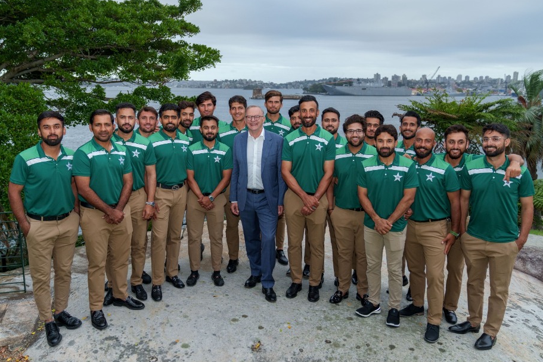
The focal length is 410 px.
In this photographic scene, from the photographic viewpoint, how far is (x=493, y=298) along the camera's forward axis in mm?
4738

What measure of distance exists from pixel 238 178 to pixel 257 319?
1963mm

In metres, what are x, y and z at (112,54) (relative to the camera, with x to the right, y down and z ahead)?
(-4.68, -3.72, 12.01)

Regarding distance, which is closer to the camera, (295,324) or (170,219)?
(295,324)

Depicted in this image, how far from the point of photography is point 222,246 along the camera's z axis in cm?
636

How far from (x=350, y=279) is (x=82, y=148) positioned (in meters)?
3.84

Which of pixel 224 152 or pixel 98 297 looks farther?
pixel 224 152

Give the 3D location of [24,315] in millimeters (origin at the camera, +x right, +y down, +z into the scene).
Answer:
(-3119, 1691, 5161)

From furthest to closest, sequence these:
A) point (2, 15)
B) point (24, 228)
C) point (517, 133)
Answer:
point (517, 133)
point (2, 15)
point (24, 228)

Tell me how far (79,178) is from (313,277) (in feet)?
10.9

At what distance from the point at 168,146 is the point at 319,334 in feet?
10.5

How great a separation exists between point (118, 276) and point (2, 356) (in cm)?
144

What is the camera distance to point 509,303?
6062 mm

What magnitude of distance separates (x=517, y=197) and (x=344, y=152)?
2.12m

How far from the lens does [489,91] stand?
46.4 feet

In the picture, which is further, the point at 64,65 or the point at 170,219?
the point at 64,65

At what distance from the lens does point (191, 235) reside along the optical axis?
244 inches

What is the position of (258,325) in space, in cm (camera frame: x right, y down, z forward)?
(-16, 176, 496)

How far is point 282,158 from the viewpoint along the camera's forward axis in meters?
5.60

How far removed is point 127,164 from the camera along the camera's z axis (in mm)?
5027

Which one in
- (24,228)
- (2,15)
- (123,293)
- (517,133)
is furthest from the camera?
(517,133)

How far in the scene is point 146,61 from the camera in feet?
39.5

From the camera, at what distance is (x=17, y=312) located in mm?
5224
